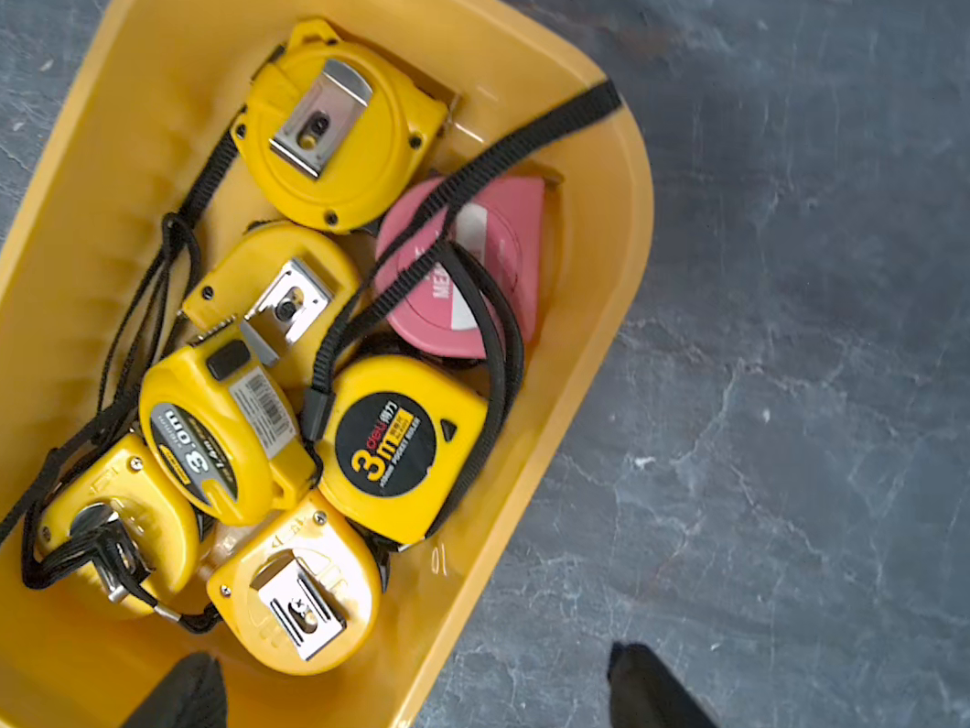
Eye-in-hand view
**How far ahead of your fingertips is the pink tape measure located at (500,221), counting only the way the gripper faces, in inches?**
About 5.7 inches, forward only.

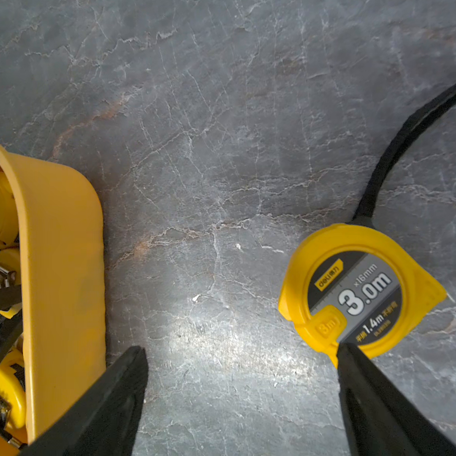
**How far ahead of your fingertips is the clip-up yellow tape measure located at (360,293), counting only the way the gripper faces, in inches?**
About 1.1 inches, forward only.

